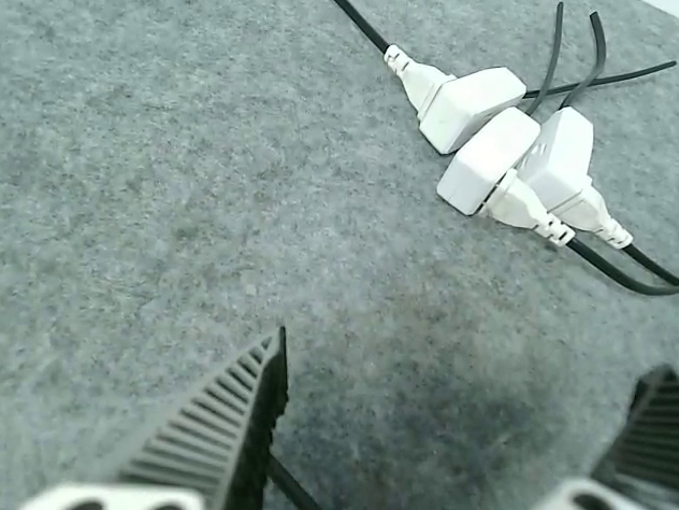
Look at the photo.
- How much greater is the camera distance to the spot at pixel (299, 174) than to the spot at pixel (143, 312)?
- 2.7 centimetres
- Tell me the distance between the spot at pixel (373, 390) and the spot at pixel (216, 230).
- 7.0 centimetres
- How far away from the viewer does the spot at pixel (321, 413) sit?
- 14.6 centimetres
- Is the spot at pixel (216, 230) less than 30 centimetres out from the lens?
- yes
